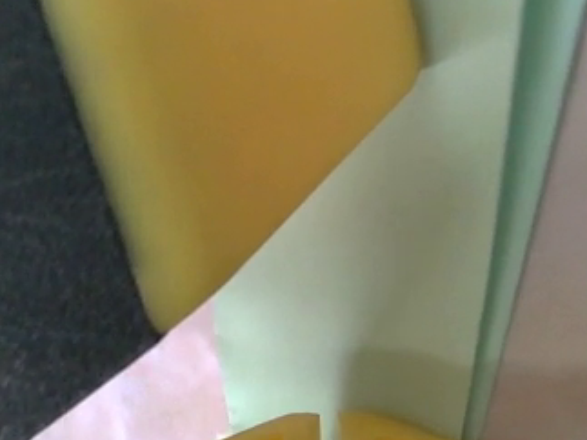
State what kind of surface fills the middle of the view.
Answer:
a pale green paper-like sheet
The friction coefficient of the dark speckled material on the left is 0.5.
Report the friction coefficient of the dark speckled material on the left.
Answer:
The friction coefficient of the dark speckled material is 0.5.
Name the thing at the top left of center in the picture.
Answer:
a smooth yellow object
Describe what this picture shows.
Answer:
A close-up of a smooth yellow object over pale green and pink paper-like sheets, with a dark speckled surface on the left and yellow gripper tips at the bottom.
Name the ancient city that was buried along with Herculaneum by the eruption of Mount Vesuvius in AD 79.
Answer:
Pompeii was buried along with Herculaneum by the eruption.
What is the distance between the camera and the spot at [133, 370]? Roughly is fine. Use a full sentence.
Answer:
The estimated depth of the spot at [133, 370] from the camera is 0.14m.
